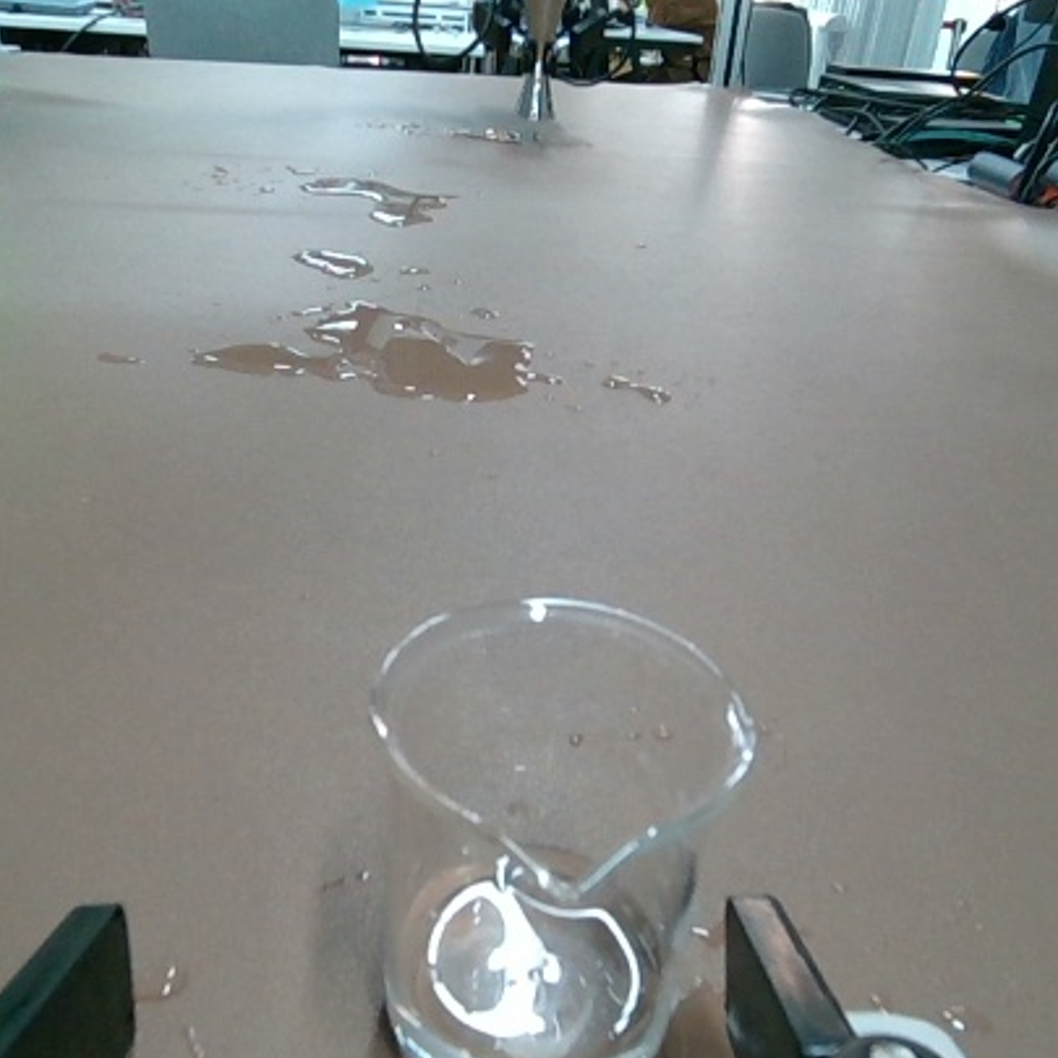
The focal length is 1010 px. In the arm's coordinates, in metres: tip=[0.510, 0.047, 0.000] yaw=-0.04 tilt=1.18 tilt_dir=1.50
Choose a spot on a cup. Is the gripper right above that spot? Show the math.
Cup: at (565, 743)
Going straight down, the gripper lands at: (429, 966)
Error right in the image ≈ 0.027 m
Error up in the image ≈ 0.059 m
Image right, in the arm's axes = (cos(yaw), sin(yaw)) = (cos(-0.04), sin(-0.04)) = (0.999, -0.040)
Image up, in the arm's axes = (-sin(yaw), cos(yaw)) = (0.040, 0.999)
Move = error right * image right + error up * image up = 0.027 * (0.999, -0.040) + 0.059 * (0.040, 0.999) = (0.029, 0.058) m
Target = tip + move = (0.510, 0.047) + (0.029, 0.058) = (0.539, 0.105) m
Distance to move = sqrt(0.029^2 + 0.058^2) = 0.065 m
Lined up (within 0.02 m)? 0.065 >= 0.02, so no
